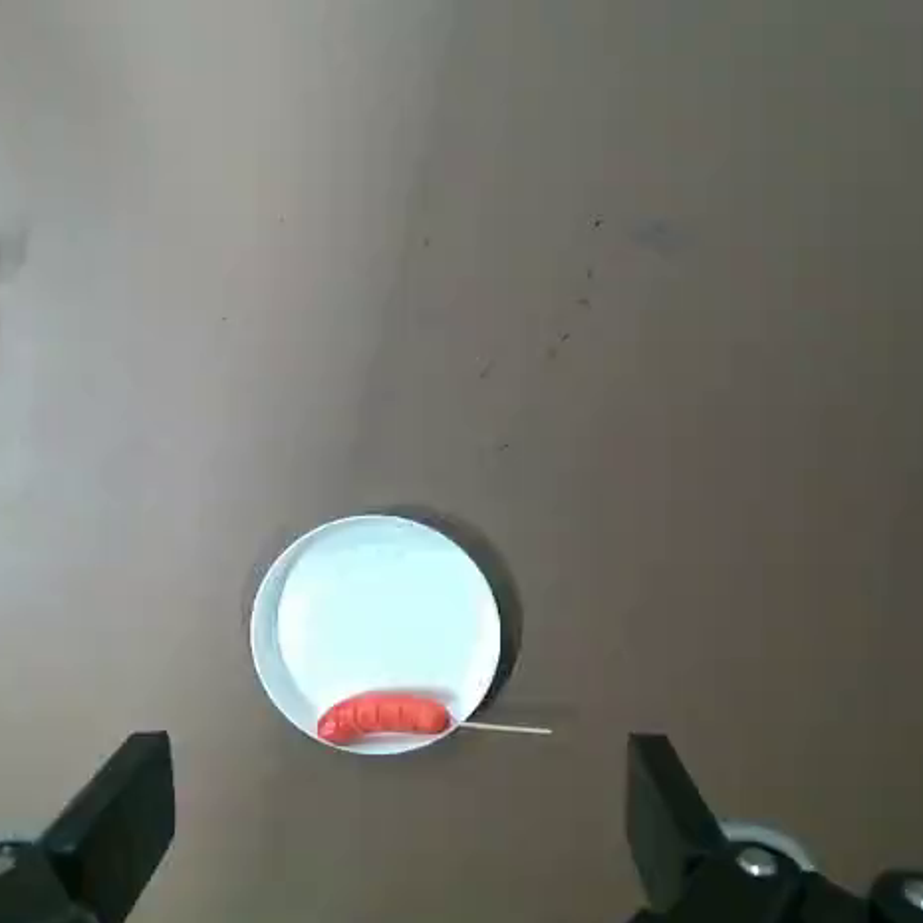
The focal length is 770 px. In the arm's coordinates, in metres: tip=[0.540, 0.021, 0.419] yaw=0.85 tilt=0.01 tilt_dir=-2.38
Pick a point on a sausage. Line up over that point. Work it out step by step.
Sausage: pixel (362, 715)
Going straight down, the gripper lands at: (440, 481)
Offset right in the picture ≈ -0.059 m
Offset up in the picture ≈ -0.170 m
Picture right, in the arm's axes = (cos(yaw), sin(yaw)) = (cos(0.85), sin(0.85)) = (0.660, 0.751)
Picture up, in the arm's axes = (-sin(yaw), cos(yaw)) = (-0.751, 0.660)
Move = offset right * picture right + offset up * picture up = -0.059 * (0.660, 0.751) + (-0.170) * (-0.751, 0.660) = (0.089, -0.157) m
New position = tip + move = (0.540, 0.021) + (0.089, -0.157) = (0.629, -0.136) m
Length of the move = sqrt(0.089^2 + (-0.157)^2) = 0.180 m
Lined up before moving (within 0.02 m)? 0.180 >= 0.02, so no
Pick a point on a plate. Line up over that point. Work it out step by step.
Plate: pixel (376, 602)
Going straight down, the gripper lands at: (440, 481)
Offset right in the picture ≈ -0.049 m
Offset up in the picture ≈ -0.091 m
Picture right, in the arm's axes = (cos(yaw), sin(yaw)) = (cos(0.85), sin(0.85)) = (0.660, 0.751)
Picture up, in the arm's axes = (-sin(yaw), cos(yaw)) = (-0.751, 0.660)
Move = offset right * picture right + offset up * picture up = -0.049 * (0.660, 0.751) + (-0.091) * (-0.751, 0.660) = (0.036, -0.097) m
New position = tip + move = (0.540, 0.021) + (0.036, -0.097) = (0.576, -0.076) m
Length of the move = sqrt(0.036^2 + (-0.097)^2) = 0.103 m
Lined up before moving (within 0.02 m)? 0.103 >= 0.02, so no
